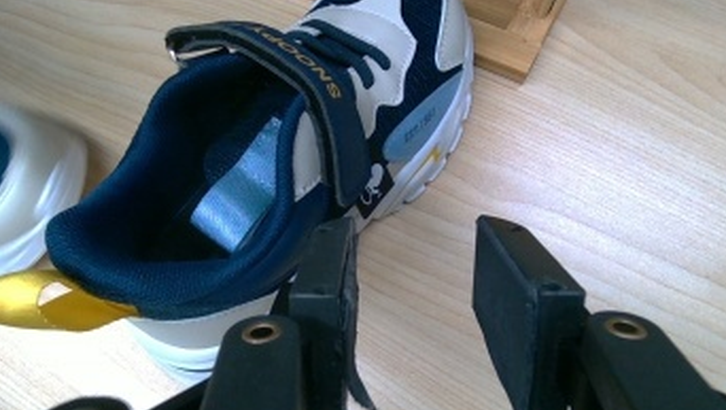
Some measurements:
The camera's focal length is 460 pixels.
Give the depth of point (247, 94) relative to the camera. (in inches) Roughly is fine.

The depth is 8 in.

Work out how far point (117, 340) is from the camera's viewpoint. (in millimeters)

Estimated at 225 mm.

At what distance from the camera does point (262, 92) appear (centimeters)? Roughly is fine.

It's 20 cm away.

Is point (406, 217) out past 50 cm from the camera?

No

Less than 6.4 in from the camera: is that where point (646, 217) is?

No

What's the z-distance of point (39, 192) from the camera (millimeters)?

About 236 mm from the camera.

